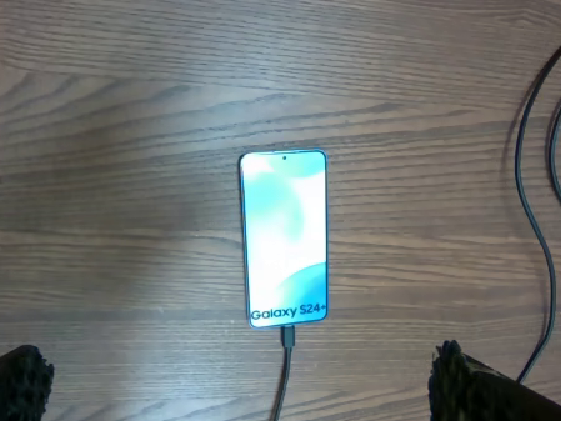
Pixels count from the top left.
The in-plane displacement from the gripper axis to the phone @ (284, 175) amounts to 3.4 centimetres right and 4.2 centimetres down.
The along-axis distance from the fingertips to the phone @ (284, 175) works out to 25.8 centimetres.
